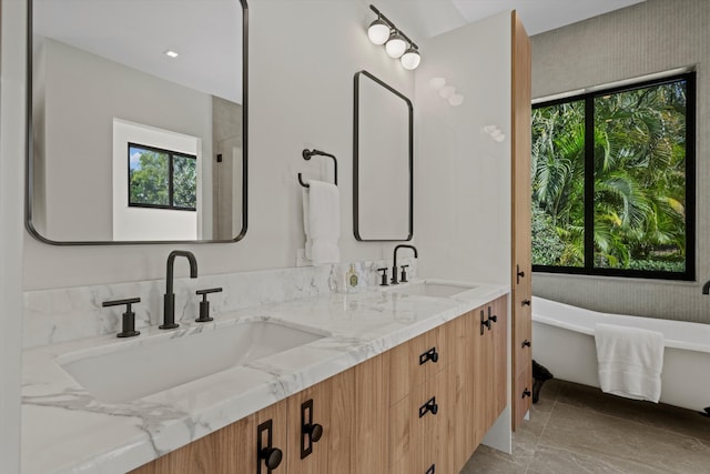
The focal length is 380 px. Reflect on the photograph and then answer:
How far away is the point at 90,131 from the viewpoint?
960 millimetres

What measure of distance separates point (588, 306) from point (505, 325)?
5.63 ft

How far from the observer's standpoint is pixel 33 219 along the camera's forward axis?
0.88 meters

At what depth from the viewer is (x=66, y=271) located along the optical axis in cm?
93

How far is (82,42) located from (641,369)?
2.99 m

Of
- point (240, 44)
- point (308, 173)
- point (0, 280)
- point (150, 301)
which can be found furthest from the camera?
point (308, 173)

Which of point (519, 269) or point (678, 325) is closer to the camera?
point (519, 269)

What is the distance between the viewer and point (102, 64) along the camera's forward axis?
0.99 m

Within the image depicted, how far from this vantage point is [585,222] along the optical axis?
342 centimetres

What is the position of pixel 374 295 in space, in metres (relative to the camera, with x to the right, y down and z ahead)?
(0.09, 0.26, 1.67)

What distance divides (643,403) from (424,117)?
2.42 m

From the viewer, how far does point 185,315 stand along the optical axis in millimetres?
1130

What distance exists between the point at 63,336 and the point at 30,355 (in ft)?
0.33

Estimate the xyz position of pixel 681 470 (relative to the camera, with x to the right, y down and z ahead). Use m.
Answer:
(1.60, 1.14, 1.84)

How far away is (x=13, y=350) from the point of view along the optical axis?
0.32 metres

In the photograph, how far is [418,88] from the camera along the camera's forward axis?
245 centimetres

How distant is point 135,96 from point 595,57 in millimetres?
3626

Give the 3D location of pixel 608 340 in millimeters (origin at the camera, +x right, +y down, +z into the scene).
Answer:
(1566, 637, 2328)

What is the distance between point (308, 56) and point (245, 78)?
41 centimetres

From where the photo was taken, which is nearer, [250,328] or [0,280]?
[0,280]

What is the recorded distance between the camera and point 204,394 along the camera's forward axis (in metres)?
0.61

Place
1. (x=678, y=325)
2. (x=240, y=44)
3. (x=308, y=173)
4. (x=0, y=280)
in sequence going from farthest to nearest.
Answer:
(x=678, y=325) > (x=308, y=173) > (x=240, y=44) > (x=0, y=280)

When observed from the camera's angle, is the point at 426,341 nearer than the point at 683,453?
Yes
